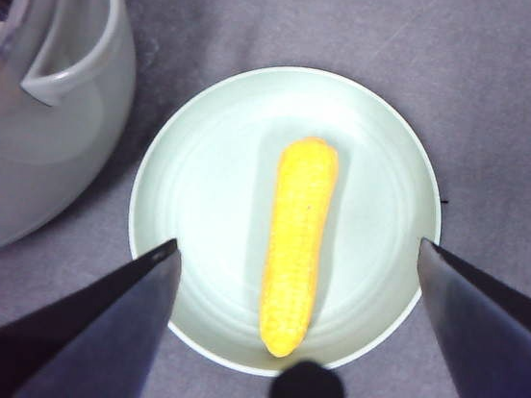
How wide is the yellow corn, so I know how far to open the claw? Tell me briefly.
My estimate is 0.032 m.
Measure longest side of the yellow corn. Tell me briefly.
Estimated 0.134 m.
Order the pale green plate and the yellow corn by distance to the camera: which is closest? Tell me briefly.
That's the yellow corn.
